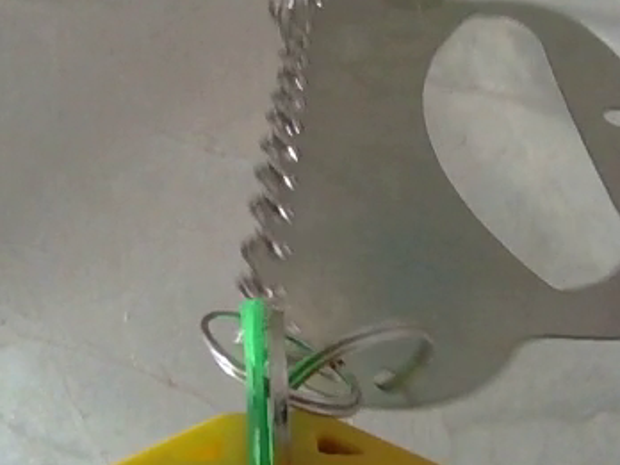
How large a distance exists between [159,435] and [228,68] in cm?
12.8

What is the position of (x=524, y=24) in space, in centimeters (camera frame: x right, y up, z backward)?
(6.0, 5.9, -19.9)

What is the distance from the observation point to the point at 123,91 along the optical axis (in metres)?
0.243

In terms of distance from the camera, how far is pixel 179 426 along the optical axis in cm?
24.0

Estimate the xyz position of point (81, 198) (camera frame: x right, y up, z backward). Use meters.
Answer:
(-0.084, 0.012, -0.251)

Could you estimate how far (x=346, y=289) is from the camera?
218mm

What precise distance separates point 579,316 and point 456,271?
1.35 inches

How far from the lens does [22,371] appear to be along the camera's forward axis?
261 millimetres

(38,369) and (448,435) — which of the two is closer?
(448,435)

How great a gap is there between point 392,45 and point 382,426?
11.5 cm

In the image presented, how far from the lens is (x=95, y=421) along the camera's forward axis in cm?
25.1

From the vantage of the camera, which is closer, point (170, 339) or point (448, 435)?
point (448, 435)

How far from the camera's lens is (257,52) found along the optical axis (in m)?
0.226

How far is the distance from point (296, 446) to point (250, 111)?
160mm

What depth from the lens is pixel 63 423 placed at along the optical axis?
0.839 feet

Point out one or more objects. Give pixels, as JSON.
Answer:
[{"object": "thin wire keyring", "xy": [394, 348]}, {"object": "green-edged key", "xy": [255, 387]}, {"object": "coiled chain", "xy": [271, 173]}]

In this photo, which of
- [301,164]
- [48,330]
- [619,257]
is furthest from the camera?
[48,330]

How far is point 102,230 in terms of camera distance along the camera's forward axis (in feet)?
0.813
